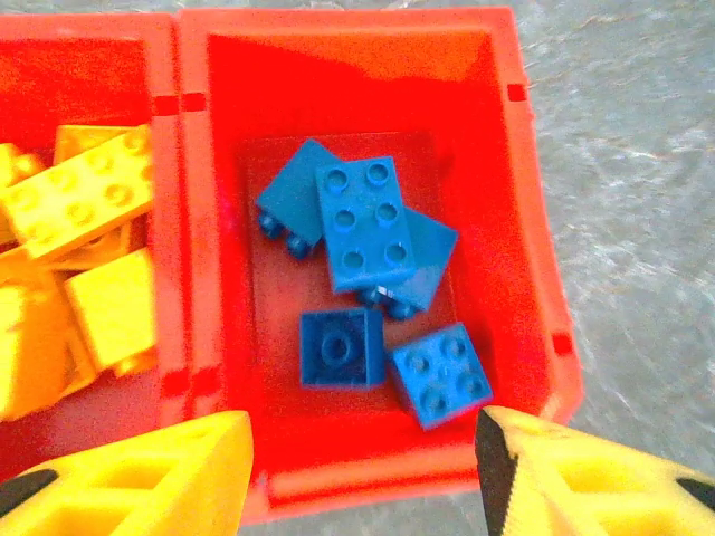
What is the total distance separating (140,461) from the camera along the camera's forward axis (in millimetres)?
72

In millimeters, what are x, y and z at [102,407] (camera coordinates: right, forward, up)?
(-111, 194, -61)

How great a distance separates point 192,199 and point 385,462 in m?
0.12

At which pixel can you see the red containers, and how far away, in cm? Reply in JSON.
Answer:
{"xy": [526, 223], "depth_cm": 14.8}

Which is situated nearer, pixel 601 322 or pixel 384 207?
pixel 384 207

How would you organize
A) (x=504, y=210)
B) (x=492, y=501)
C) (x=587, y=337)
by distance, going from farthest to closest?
(x=587, y=337)
(x=504, y=210)
(x=492, y=501)

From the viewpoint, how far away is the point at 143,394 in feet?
0.64

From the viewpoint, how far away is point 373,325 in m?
0.18

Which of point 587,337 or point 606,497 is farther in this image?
point 587,337

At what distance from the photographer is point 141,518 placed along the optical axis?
5.6 centimetres

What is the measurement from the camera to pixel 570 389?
139mm

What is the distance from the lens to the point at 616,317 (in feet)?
0.74

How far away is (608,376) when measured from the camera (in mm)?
221

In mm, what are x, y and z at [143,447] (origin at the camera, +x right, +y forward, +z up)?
(-35, 74, -30)

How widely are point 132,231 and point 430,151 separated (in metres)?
0.15

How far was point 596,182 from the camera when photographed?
23.8cm

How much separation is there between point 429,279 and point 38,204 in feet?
0.53

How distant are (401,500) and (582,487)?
0.15 meters
